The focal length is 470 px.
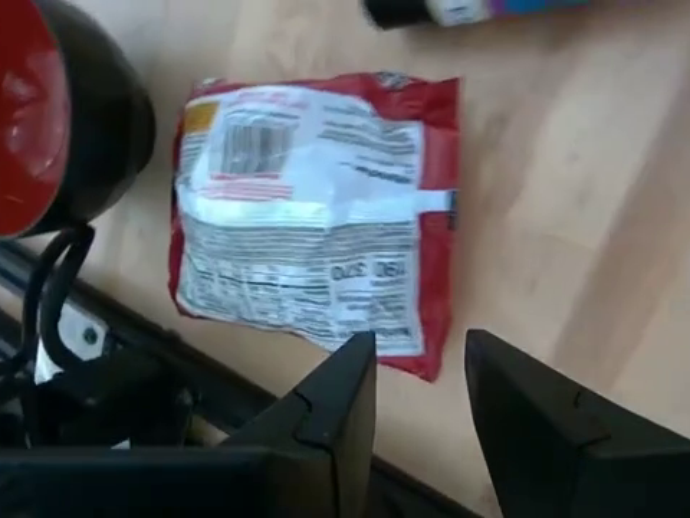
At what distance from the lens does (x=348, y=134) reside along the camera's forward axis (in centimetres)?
16.8

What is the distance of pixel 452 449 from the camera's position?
21.2cm

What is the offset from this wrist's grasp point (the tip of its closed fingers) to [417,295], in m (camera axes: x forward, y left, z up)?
(0.062, -0.010, 0.007)

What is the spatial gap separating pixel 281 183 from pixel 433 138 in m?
0.058

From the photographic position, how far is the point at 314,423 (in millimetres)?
64

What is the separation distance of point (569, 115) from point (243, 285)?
144mm

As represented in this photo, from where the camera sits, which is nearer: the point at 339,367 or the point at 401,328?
the point at 339,367

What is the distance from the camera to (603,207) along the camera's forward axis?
0.168 metres

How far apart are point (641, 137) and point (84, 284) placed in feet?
1.037

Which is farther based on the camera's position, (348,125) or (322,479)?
(348,125)

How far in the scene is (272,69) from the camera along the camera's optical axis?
22.8 cm

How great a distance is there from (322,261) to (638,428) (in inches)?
5.00

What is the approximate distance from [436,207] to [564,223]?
0.054 meters

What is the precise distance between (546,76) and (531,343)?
0.105 meters

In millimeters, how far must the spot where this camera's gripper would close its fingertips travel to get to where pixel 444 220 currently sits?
68

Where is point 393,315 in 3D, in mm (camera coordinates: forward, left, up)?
(175, -18, -21)

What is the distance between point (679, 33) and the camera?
0.490 feet

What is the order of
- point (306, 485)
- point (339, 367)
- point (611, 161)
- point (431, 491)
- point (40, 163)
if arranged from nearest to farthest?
1. point (306, 485)
2. point (339, 367)
3. point (611, 161)
4. point (431, 491)
5. point (40, 163)

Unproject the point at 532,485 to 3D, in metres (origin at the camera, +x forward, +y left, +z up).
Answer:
(0.070, -0.029, -0.035)

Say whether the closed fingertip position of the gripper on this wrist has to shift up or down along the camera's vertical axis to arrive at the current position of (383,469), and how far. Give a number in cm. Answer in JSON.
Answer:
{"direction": "down", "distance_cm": 7.5}

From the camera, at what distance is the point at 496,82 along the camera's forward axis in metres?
0.180

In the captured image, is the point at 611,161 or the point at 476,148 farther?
the point at 476,148

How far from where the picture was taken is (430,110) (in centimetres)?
16.4

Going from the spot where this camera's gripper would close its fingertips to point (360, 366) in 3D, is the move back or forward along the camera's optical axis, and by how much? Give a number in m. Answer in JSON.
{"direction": "back", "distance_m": 0.024}

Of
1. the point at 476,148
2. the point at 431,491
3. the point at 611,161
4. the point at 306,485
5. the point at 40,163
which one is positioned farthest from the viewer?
the point at 40,163

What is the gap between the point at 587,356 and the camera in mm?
178

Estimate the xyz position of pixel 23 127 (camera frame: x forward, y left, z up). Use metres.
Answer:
(0.247, 0.164, 0.067)
